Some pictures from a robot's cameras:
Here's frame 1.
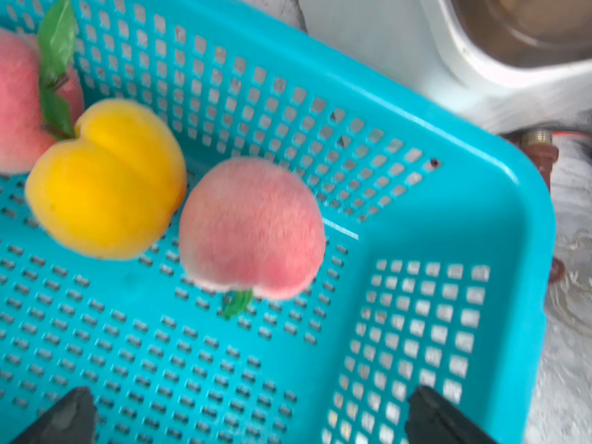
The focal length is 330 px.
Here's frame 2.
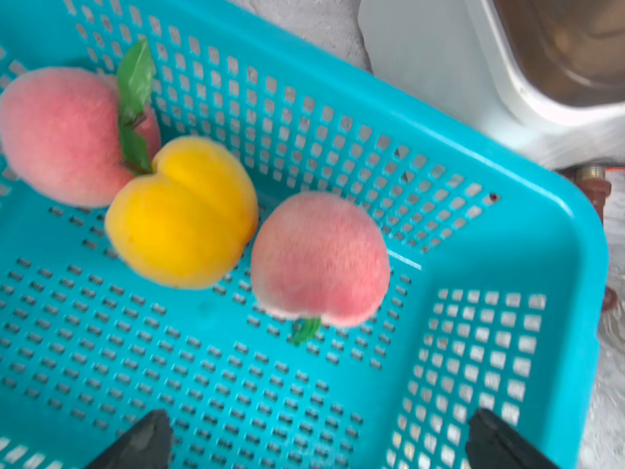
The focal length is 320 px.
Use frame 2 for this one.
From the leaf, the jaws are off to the right as seen in the photo.
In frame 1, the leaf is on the left.
